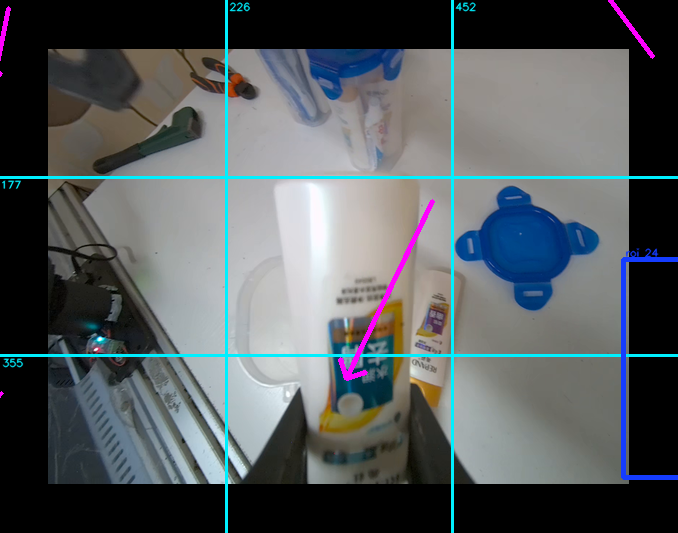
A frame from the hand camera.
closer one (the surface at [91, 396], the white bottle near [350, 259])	the white bottle near [350, 259]
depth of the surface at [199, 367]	313 mm
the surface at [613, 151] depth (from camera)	257 mm
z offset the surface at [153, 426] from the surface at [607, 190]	56 mm
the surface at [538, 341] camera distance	226 mm
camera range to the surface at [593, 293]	225 mm
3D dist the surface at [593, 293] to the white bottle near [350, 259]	294 mm
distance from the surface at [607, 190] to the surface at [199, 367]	508 mm
